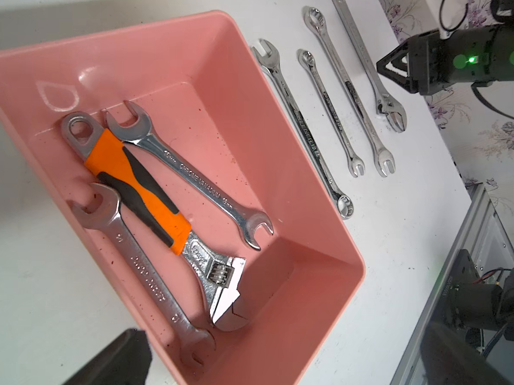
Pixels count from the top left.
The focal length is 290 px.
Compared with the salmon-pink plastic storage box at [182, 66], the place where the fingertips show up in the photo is lower.
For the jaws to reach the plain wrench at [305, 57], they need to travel 0.9 inches right, 1.8 inches up and 14.0 inches forward.
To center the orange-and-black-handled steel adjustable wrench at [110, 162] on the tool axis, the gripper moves 5.1 inches left and 0.0 inches up.
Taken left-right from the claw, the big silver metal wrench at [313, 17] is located 1.5 inches right.
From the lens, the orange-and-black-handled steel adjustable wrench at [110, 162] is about 8.4 inches away.
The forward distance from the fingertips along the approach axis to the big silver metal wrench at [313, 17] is 16.1 inches.
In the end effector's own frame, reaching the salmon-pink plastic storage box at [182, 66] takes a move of 3.6 inches left, 2.2 inches up and 7.8 inches forward.
